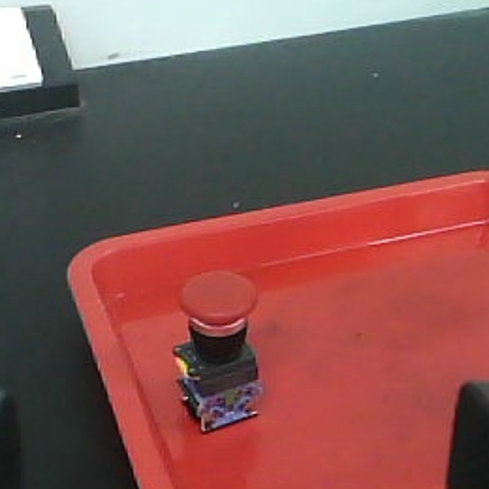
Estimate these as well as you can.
Q1. If I'm looking through this camera, how far away is the red-capped button at <217, 299> in inches? Leave out the unit.
A1. 17.8

Q2. Edge to edge, how wide is the red-capped button at <217, 299> in inches? Leave out the unit.
A2. 1.5

Q3. What's the z-distance of the red tray at <414, 290> from the camera in inches? Leave out the unit.
A3. 23.3

